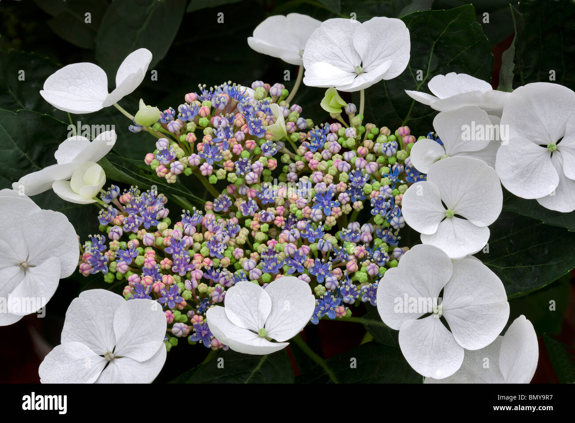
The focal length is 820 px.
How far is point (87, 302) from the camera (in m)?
0.26
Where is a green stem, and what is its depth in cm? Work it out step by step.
Location: (314, 357)
Opposite edges: (294, 336), (339, 382)
Size in the image = sqrt((339 - 294)**2 + (382 - 336)**2) = 64 px
Actual size ~ 2.3 cm
Depth = focal length * actual size / size in the image = 820 * 2.3 / 64 = 29.5 cm
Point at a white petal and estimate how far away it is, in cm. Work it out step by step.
Location: (475, 304)
Opposite edges: (469, 259), (479, 347)
Size in the image = sqrt((479 - 469)**2 + (347 - 259)**2) = 89 px
Actual size ~ 2.7 cm
Depth = focal length * actual size / size in the image = 820 * 2.7 / 89 = 24.9 cm
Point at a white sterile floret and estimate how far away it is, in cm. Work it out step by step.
Location: (456, 305)
Opposite edges: (385, 274), (494, 339)
Size in the image = sqrt((494 - 385)**2 + (339 - 274)**2) = 127 px
Actual size ~ 3.9 cm
Depth = focal length * actual size / size in the image = 820 * 3.9 / 127 = 25.2 cm
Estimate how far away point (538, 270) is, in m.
0.27
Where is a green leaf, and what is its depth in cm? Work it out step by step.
Location: (427, 62)
Opposite edges: (377, 124), (474, 10)
Size in the image = sqrt((474 - 377)**2 + (124 - 10)**2) = 150 px
Actual size ~ 5.4 cm
Depth = focal length * actual size / size in the image = 820 * 5.4 / 150 = 29.5 cm
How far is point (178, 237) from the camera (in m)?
0.27
